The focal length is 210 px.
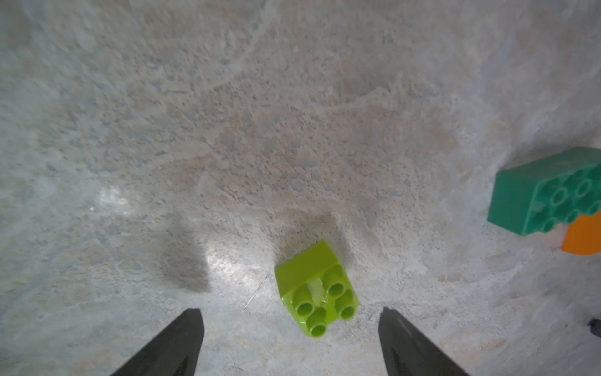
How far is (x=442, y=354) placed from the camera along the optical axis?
6.6 cm

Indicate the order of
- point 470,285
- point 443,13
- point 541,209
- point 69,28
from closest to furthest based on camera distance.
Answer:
point 69,28 < point 443,13 < point 541,209 < point 470,285

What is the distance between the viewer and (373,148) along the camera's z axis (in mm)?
98

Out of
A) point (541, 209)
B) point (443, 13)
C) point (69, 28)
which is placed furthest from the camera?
point (541, 209)

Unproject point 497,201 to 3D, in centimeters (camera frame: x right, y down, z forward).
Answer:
(12.1, 0.2, 12.3)

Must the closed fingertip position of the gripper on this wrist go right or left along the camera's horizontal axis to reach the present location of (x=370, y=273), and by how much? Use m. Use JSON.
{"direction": "right", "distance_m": 0.046}

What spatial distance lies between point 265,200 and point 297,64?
5.2cm

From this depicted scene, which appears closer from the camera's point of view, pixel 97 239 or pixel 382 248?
pixel 97 239

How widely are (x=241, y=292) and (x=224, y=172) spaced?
6.0 centimetres

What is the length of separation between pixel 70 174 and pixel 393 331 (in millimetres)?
133

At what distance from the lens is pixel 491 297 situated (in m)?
0.16

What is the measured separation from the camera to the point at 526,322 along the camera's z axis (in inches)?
7.34

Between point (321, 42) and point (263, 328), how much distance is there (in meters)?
0.13

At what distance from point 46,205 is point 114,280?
3.7 centimetres

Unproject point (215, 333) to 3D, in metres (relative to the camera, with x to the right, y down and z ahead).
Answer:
(-0.042, 0.069, 0.114)

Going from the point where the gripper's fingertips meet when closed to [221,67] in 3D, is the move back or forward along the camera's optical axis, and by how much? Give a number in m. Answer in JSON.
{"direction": "back", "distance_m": 0.023}

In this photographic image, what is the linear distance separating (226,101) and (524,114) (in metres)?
0.15

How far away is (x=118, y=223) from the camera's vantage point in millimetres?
84

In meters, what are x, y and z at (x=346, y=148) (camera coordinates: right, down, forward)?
(0.024, -0.021, 0.095)

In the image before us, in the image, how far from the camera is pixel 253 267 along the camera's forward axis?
10.5 centimetres

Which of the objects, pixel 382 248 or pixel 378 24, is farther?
pixel 382 248

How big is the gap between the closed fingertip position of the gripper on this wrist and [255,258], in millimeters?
30

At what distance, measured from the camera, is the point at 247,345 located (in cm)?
12.3

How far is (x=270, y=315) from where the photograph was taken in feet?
0.39

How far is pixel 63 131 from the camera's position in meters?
0.07

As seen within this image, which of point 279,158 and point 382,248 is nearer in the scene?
point 279,158

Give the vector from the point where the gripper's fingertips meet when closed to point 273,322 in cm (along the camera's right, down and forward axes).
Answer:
(-1.1, 1.7, 2.6)
